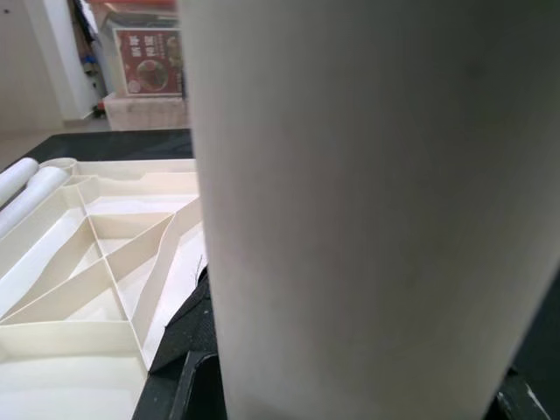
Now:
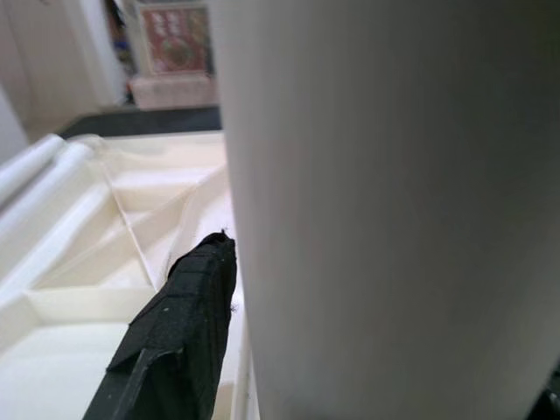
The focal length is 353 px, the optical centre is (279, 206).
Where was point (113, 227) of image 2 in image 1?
[87, 256]
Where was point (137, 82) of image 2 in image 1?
[111, 102]
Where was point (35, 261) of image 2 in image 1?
[3, 291]
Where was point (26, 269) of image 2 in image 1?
out of view
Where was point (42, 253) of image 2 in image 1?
[11, 283]
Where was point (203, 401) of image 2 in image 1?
out of view
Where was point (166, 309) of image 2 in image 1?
on the gripper
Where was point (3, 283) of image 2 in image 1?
out of view
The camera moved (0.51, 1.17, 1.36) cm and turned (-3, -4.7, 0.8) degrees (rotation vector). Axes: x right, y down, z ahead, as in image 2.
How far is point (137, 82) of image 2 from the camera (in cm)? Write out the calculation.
Match in image 1: (111, 102)
Lens distortion: small
With the camera's turn undone = (111, 102) rotated by (3, 4.7, -0.8) degrees = (141, 88)
Parallax in y = 88 − 82 = 6 px, too small to triangulate
Estimated depth ≈ 100.4 cm
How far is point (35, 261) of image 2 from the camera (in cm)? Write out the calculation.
Match in image 1: (3, 291)
Lens distortion: small
With the camera's turn undone = (3, 291) rotated by (3, 4.7, -0.8) degrees = (51, 271)
Parallax in x = 51 − 35 = 16 px
Pixels from centre = 51 − 279 = -228 px
Depth = (focal length × move right − pixels from centre × move ahead) ÷ parallax = (353 × 0.51 − (-228) × 1.36) ÷ 16 = (180.03 − (-310.08)) ÷ 16 = 490.11 ÷ 16 = 30.6 cm
